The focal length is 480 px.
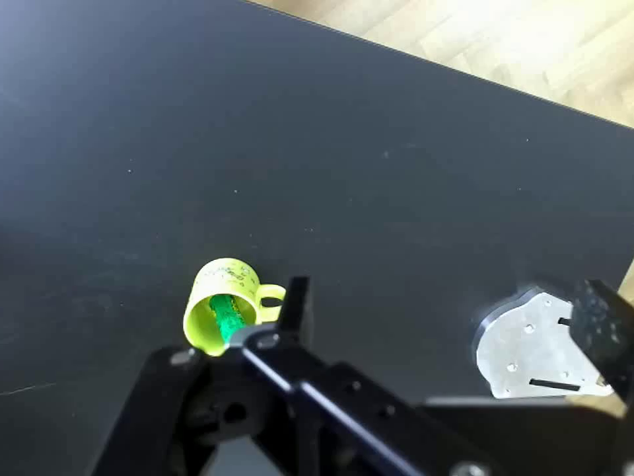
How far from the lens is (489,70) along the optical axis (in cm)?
171.6

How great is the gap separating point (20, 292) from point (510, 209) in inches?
25.19

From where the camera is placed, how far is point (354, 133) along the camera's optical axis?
59.7 cm

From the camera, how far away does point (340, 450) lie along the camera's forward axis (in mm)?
101

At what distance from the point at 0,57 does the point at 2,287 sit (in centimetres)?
26.4

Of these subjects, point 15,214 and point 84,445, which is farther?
point 84,445

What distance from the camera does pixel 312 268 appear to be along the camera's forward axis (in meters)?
0.66

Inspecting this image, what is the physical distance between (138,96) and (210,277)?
219mm

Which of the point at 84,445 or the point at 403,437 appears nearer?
the point at 403,437

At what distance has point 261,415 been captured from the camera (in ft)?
0.39

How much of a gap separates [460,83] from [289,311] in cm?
53.8

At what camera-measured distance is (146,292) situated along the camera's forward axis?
0.64 metres

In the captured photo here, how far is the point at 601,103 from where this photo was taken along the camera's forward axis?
5.930 feet

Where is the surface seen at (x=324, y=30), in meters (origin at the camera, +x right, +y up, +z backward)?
(0.009, 0.235, -0.552)

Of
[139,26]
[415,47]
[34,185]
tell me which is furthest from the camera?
[415,47]

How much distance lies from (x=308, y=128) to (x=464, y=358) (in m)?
0.44

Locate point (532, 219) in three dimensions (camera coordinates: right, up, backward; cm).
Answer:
(30.9, 2.6, -67.3)

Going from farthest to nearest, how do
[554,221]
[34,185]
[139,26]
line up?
1. [554,221]
2. [34,185]
3. [139,26]

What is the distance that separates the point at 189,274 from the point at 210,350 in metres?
0.11

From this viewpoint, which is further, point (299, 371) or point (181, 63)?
point (181, 63)

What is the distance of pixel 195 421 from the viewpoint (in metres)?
0.10

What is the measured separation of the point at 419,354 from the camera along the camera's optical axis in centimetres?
73.6

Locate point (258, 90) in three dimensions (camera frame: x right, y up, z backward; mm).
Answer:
(-66, 170, -566)
